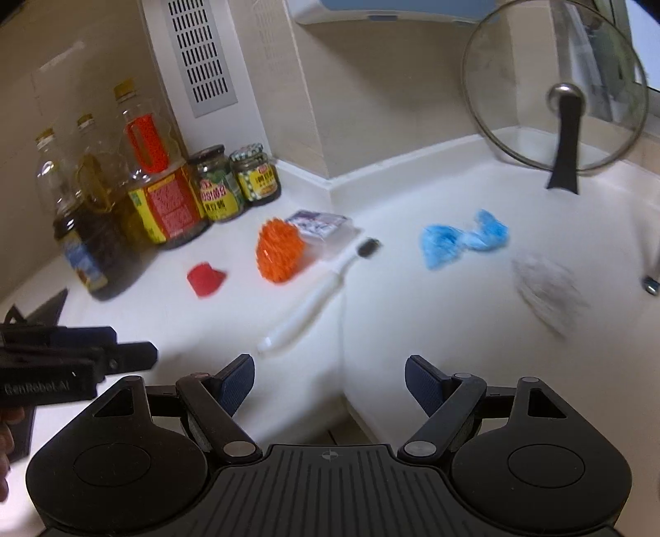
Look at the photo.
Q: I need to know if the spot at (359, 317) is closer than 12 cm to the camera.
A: No
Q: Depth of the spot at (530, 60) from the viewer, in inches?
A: 14.8 in
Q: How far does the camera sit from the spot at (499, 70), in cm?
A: 40.3 cm
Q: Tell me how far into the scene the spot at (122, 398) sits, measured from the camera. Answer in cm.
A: 7.2 cm
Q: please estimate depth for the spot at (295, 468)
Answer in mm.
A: 52 mm
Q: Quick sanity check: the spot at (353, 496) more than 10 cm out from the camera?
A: No
